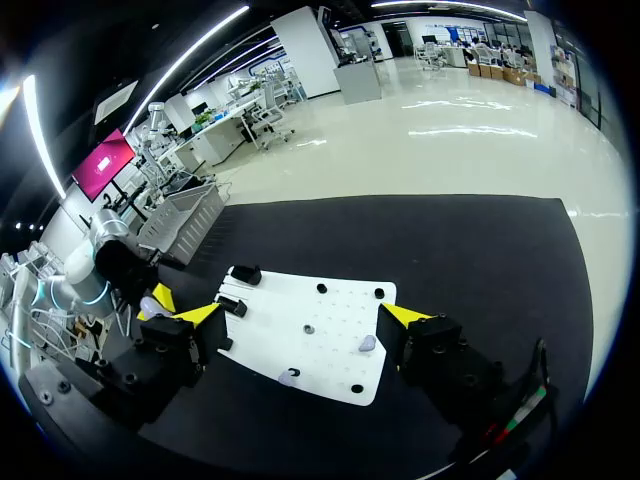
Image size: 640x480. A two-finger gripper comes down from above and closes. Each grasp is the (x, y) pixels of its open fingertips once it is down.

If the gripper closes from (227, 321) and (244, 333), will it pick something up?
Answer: No

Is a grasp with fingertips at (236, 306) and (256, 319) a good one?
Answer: Yes

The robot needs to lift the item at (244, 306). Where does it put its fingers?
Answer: [[236, 329], [256, 294]]

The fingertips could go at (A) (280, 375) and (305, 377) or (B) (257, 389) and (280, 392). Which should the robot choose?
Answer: A

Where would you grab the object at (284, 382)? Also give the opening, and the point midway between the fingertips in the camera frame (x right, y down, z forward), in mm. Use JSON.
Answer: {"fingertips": [[292, 393], [293, 360]], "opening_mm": 45, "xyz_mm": [-18, 173, 212]}

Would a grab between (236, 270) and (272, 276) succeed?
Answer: Yes

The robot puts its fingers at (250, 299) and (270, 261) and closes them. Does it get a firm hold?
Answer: Yes

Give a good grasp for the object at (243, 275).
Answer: [[251, 296], [265, 264]]

